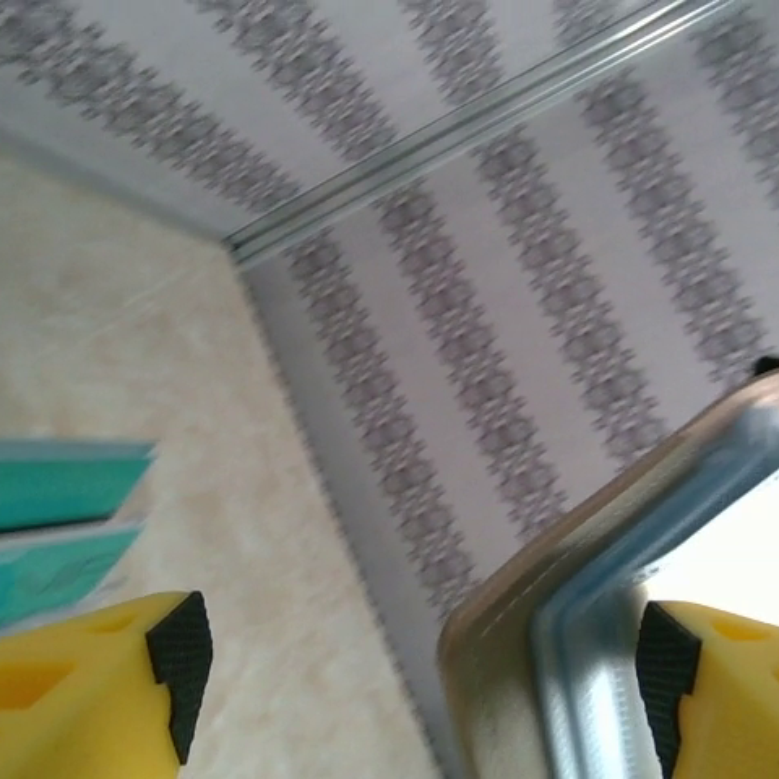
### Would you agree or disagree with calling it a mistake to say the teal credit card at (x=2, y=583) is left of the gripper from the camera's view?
disagree

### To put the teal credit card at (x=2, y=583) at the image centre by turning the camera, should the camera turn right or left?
left

